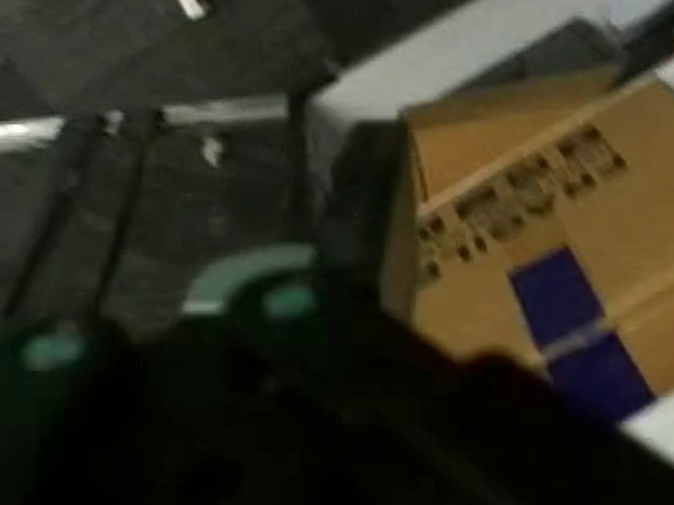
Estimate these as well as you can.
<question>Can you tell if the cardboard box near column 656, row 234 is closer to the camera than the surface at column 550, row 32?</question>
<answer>yes</answer>
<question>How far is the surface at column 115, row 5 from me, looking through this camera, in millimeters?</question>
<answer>1710 mm</answer>
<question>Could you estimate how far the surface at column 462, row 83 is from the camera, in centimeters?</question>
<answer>144.0 cm</answer>
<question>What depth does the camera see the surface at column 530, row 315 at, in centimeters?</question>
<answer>83.2 cm</answer>
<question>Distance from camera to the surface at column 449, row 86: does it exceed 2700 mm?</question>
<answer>no</answer>
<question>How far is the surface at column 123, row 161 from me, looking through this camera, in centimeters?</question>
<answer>134.0 cm</answer>
